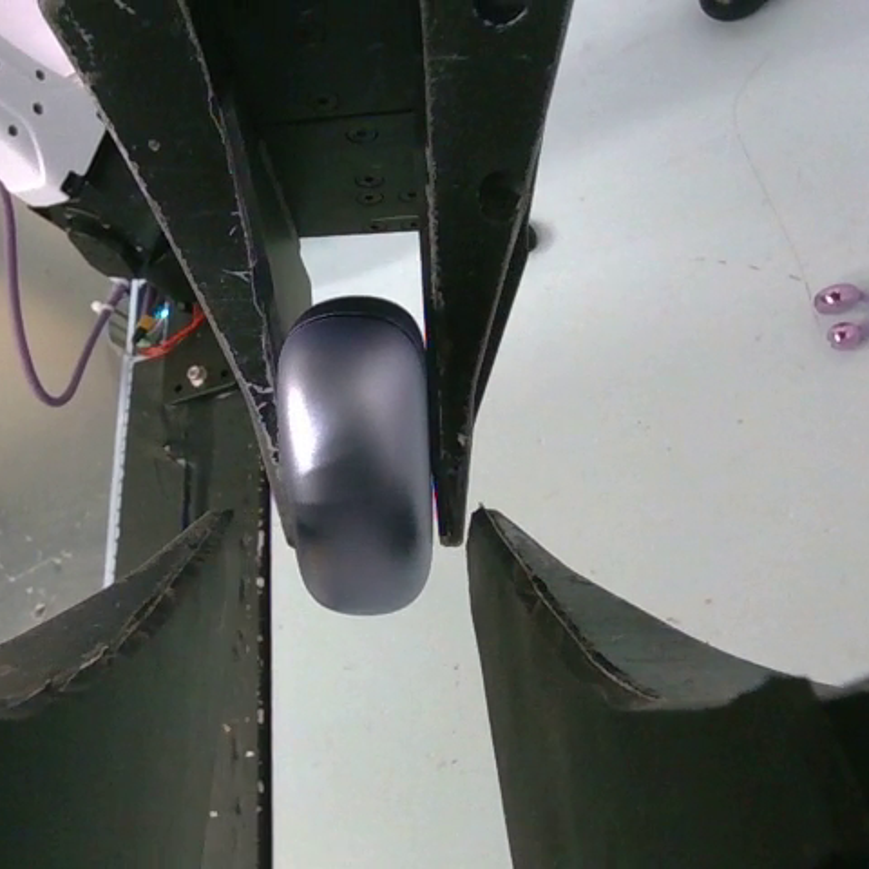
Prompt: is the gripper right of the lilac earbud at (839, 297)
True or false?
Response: False

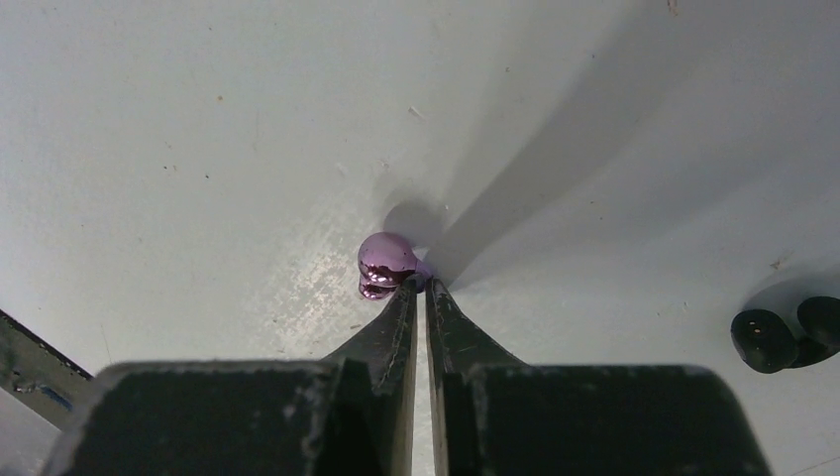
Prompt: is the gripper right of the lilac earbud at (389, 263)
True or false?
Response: True

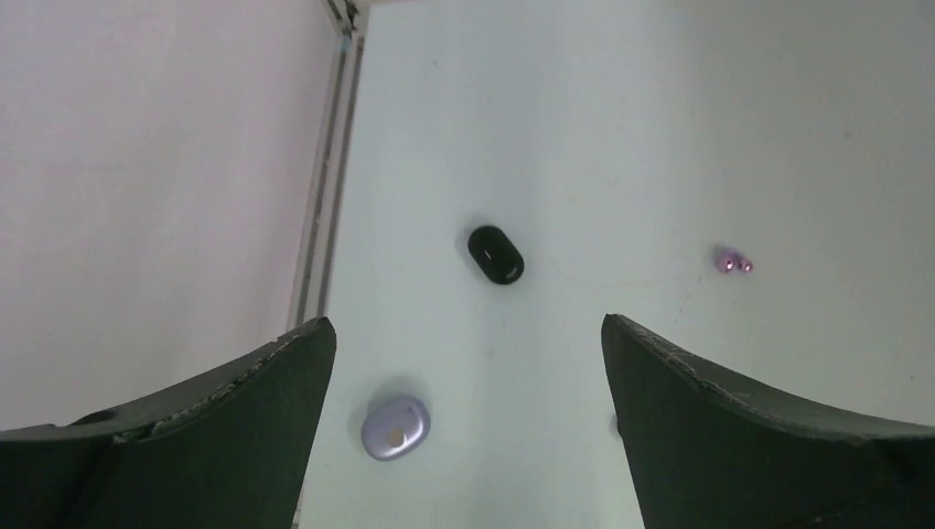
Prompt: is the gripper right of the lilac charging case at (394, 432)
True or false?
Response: True

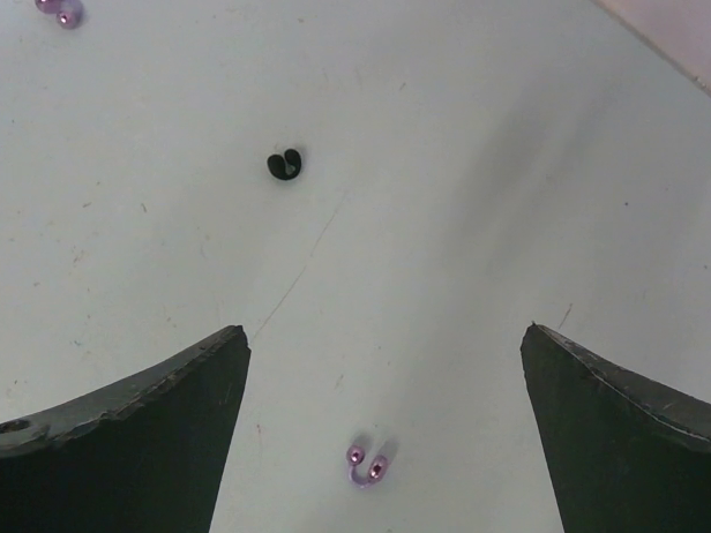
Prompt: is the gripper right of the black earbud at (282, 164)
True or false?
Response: True

